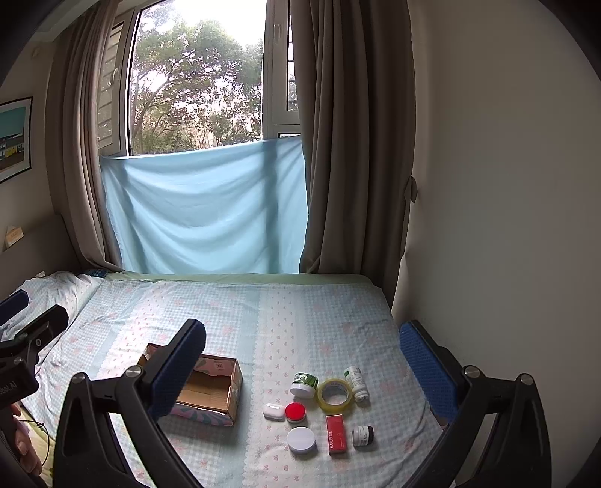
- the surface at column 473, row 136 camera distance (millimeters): 492
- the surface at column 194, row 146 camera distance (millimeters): 1033
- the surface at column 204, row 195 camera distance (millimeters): 1125
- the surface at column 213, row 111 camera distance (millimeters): 959
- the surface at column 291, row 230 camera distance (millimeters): 1247
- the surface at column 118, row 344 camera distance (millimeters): 653
